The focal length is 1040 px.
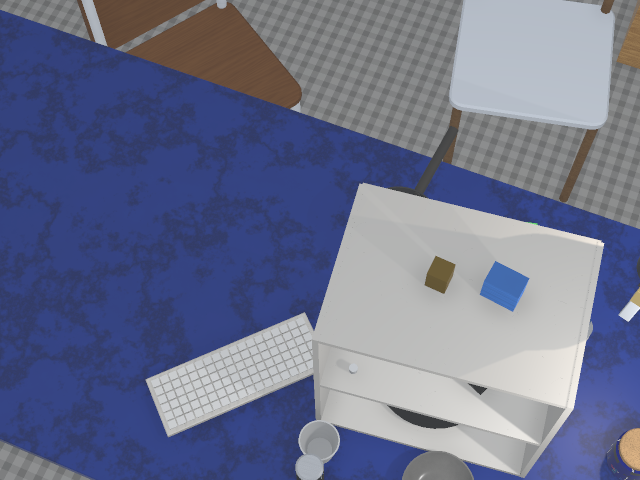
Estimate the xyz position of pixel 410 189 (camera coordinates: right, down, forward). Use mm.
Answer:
(194, -108, 2229)

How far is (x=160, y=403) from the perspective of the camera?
2.108 meters

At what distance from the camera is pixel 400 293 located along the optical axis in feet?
5.645

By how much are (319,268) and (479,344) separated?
0.639m

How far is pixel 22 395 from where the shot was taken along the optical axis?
213.6 centimetres

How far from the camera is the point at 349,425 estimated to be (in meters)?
2.090

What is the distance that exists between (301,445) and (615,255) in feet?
2.648

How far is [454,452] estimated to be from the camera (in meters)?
2.064

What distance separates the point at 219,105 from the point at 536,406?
104.6 centimetres

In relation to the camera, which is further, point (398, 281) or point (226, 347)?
point (226, 347)

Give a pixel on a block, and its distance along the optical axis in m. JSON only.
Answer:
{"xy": [439, 274], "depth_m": 1.682}

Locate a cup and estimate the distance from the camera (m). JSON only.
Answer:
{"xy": [319, 439], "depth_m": 2.085}

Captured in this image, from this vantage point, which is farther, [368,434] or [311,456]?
[368,434]

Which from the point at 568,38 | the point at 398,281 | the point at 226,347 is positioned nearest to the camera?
the point at 398,281

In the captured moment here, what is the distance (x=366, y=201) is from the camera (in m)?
1.797

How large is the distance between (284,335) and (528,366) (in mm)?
650

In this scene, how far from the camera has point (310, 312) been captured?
2.210 metres

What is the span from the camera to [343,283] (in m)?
1.730

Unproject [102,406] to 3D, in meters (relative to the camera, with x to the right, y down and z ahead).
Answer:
(-0.444, 0.340, 2.124)
